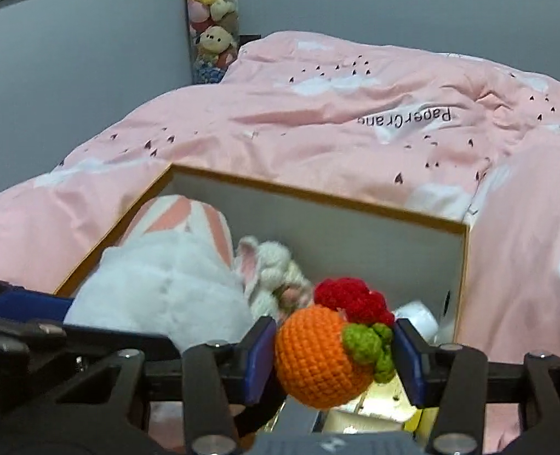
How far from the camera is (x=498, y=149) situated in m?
0.61

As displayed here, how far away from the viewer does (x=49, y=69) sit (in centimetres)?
129.1

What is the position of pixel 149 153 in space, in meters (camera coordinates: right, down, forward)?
(-0.203, -0.112, 0.604)

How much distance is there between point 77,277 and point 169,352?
23.7cm

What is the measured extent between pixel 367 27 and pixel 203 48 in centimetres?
84.1

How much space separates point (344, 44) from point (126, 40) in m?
1.08

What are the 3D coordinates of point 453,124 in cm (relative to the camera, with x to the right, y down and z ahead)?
(30.1, -18.3, 65.9)

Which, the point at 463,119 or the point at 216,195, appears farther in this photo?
the point at 463,119

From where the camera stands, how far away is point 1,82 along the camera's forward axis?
1.11 metres

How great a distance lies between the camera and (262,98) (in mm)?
786

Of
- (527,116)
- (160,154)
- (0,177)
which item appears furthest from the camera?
(0,177)

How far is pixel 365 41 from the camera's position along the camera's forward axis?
1842 millimetres

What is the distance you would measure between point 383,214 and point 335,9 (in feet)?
5.95

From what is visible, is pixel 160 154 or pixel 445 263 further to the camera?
pixel 160 154

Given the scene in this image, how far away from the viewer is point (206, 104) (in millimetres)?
784

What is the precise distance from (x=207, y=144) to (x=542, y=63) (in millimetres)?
1785

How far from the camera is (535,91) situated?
785 mm

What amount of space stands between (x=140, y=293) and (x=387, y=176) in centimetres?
40.2

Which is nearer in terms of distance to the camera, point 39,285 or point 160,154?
point 39,285

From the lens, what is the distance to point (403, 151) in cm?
52.3

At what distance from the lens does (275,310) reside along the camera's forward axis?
0.35 meters

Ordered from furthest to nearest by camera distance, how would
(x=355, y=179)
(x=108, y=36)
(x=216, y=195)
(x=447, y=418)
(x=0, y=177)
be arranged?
(x=108, y=36)
(x=0, y=177)
(x=355, y=179)
(x=216, y=195)
(x=447, y=418)

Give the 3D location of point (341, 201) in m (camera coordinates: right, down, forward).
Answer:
(0.053, -0.023, 0.352)
